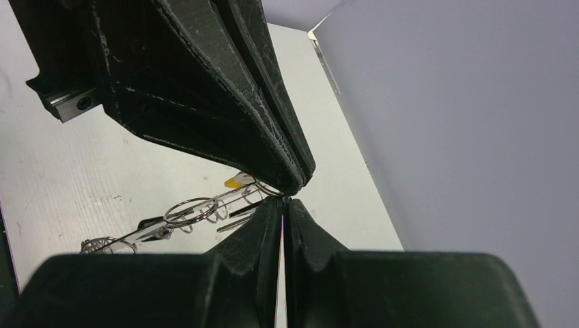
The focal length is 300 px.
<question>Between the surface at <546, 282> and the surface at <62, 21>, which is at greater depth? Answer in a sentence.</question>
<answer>The surface at <546, 282> is more distant.</answer>
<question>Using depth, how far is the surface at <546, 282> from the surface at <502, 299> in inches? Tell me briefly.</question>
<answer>Estimated: 30.7 in.</answer>
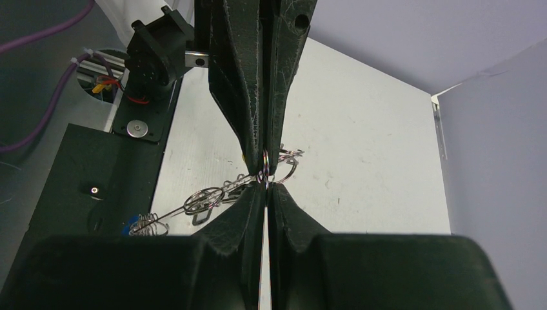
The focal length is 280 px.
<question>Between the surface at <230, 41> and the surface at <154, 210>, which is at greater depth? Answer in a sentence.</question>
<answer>The surface at <154, 210> is more distant.</answer>
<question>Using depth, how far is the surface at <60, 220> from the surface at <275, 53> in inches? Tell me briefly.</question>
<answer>Estimated: 14.6 in.</answer>
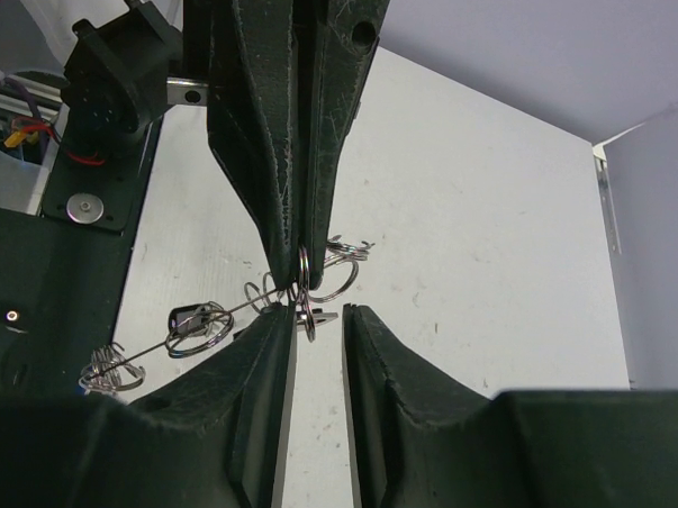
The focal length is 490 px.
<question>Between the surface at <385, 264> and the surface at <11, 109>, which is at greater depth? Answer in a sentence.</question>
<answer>The surface at <385, 264> is more distant.</answer>
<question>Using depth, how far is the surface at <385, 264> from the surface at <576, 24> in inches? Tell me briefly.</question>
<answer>Estimated: 16.7 in.</answer>
